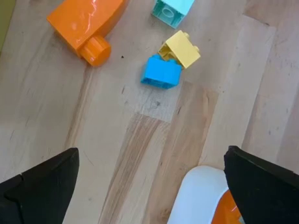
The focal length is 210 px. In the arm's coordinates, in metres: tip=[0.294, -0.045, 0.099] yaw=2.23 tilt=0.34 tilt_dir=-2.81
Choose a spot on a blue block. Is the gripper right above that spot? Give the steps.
Blue block: at (161, 71)
Where the gripper would land: (129, 134)
Gap right in the picture ≈ 0.027 m
Gap up in the picture ≈ 0.060 m
Picture right, in the arm's axes = (cos(yaw), sin(yaw)) = (cos(2.23), sin(2.23)) = (-0.612, 0.790)
Picture up, in the arm's axes = (-sin(yaw), cos(yaw)) = (-0.790, -0.612)
Move = gap right × picture right + gap up × picture up = 0.027 × (-0.612, 0.790) + 0.060 × (-0.790, -0.612) = (-0.064, -0.015) m
Target = tip + move = (0.294, -0.045) + (-0.064, -0.015) = (0.230, -0.060) m
Length of the move = √((-0.064)² + (-0.015)²) = 0.066 m
Lined up (within 0.02 m)? 0.066 ≥ 0.02, so no
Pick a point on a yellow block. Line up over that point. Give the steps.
Yellow block: at (182, 48)
Where the gripper would land: (129, 134)
Gap right in the picture ≈ 0.047 m
Gap up in the picture ≈ 0.082 m
Picture right, in the arm's axes = (cos(yaw), sin(yaw)) = (cos(2.23), sin(2.23)) = (-0.612, 0.790)
Picture up, in the arm's axes = (-sin(yaw), cos(yaw)) = (-0.790, -0.612)
Move = gap right × picture right + gap up × picture up = 0.047 × (-0.612, 0.790) + 0.082 × (-0.790, -0.612) = (-0.094, -0.013) m
Target = tip + move = (0.294, -0.045) + (-0.094, -0.013) = (0.200, -0.058) m
Length of the move = √((-0.094)² + (-0.013)²) = 0.095 m
Lined up before the move (within 0.02 m)? 0.095 ≥ 0.02, so no
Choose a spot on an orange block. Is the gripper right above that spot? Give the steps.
Orange block: at (84, 23)
Where the gripper would land: (129, 134)
Gap right in the picture ≈ -0.042 m
Gap up in the picture ≈ 0.101 m
Picture right, in the arm's axes = (cos(yaw), sin(yaw)) = (cos(2.23), sin(2.23)) = (-0.612, 0.790)
Picture up, in the arm's axes = (-sin(yaw), cos(yaw)) = (-0.790, -0.612)
Move = gap right × picture right + gap up × picture up = -0.042 × (-0.612, 0.790) + 0.101 × (-0.790, -0.612) = (-0.054, -0.095) m
Target = tip + move = (0.294, -0.045) + (-0.054, -0.095) = (0.240, -0.140) m
Length of the move = √((-0.054)² + (-0.095)²) = 0.109 m
Lined up (within 0.02 m)? 0.109 ≥ 0.02, so no
